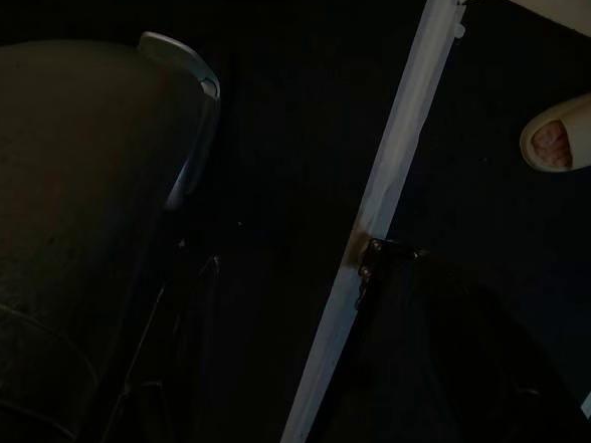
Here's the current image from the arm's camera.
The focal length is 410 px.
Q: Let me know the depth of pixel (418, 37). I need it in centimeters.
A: 53.1 centimeters.
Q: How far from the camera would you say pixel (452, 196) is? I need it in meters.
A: 0.591 meters.
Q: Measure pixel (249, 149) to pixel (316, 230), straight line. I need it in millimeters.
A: 158 millimeters.
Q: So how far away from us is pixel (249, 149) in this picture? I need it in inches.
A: 23.0 inches.
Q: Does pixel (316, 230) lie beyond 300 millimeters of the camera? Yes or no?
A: Yes.
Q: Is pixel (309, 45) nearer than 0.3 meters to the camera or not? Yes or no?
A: No.
